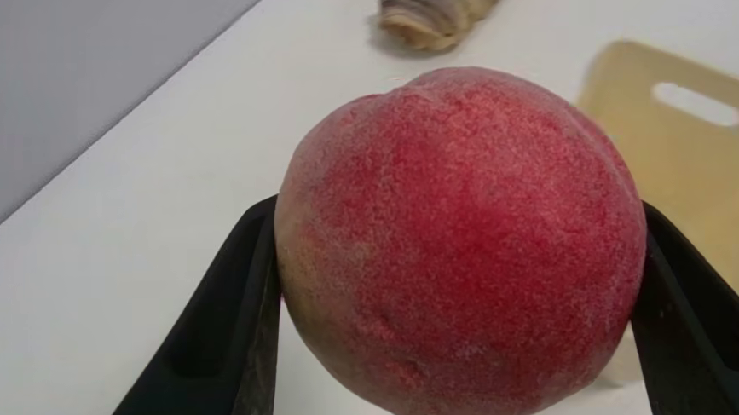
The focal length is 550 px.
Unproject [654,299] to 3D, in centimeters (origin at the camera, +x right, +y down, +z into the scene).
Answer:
(5.2, 1.7, 9.6)

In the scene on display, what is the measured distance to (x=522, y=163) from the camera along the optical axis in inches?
3.30

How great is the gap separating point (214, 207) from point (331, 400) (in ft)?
0.50

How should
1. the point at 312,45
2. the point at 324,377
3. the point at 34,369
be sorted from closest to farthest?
the point at 324,377 → the point at 34,369 → the point at 312,45

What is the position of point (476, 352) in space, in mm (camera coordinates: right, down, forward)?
(17, 22, 83)

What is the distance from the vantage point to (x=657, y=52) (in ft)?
1.25

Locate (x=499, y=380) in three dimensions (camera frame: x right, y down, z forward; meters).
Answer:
(0.021, 0.028, 0.086)

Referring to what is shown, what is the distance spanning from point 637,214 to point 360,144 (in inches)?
1.94

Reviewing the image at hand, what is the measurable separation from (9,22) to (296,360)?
0.826 feet

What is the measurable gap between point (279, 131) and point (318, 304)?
1.050 ft

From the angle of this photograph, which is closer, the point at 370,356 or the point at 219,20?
the point at 370,356

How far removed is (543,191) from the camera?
8.3 centimetres

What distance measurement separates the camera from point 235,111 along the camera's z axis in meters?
0.41

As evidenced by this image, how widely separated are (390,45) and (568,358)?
1.196ft

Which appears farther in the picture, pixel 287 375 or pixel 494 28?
pixel 494 28

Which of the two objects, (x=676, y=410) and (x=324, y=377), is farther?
(x=324, y=377)

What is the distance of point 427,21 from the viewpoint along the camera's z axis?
15.00 inches

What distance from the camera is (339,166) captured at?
0.09 metres

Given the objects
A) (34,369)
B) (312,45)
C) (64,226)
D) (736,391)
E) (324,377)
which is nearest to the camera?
(736,391)

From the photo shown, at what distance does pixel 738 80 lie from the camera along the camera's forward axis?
36.3 centimetres

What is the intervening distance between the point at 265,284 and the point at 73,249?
1.105 feet

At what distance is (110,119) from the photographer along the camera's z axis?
41.7 cm

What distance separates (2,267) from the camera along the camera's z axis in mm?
382
